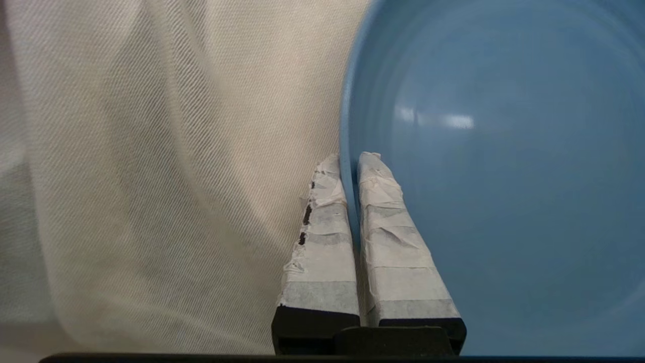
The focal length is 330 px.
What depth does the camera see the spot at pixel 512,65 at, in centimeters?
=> ~16.4 cm
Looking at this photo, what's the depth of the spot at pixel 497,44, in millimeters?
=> ~160 mm
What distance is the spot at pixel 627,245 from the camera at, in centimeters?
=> ~16.6 cm
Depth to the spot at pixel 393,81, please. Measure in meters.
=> ~0.151 m
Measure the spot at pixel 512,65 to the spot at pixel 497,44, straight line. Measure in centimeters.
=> ~1.3 cm
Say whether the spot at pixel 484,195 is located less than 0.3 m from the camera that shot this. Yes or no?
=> yes
